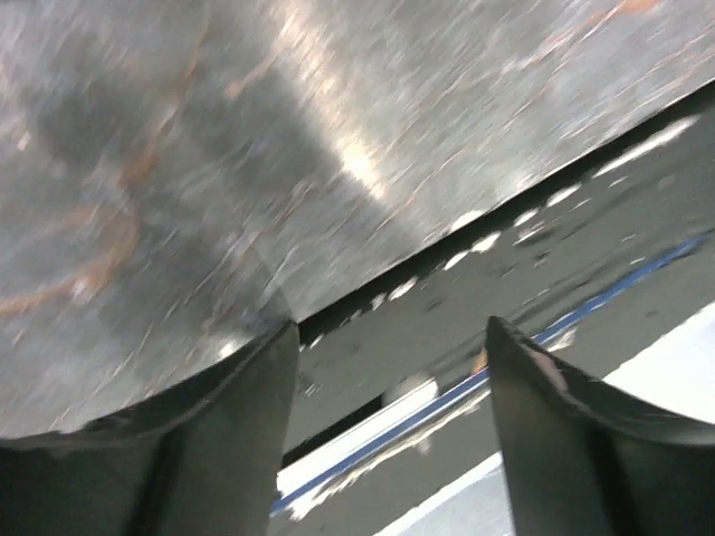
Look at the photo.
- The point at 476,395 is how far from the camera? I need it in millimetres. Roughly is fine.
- 196 millimeters.
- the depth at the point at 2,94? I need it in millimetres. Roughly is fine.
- 101 millimeters.
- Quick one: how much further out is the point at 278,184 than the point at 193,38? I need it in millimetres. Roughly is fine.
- 22 millimeters.
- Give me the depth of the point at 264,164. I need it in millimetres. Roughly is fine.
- 126 millimeters.
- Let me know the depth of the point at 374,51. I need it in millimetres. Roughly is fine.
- 122 millimeters.
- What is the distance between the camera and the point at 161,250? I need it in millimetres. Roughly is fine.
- 127 millimeters.
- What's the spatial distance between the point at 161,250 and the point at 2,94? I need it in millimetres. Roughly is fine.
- 45 millimeters.
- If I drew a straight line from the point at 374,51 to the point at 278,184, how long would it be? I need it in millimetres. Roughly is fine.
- 42 millimeters.
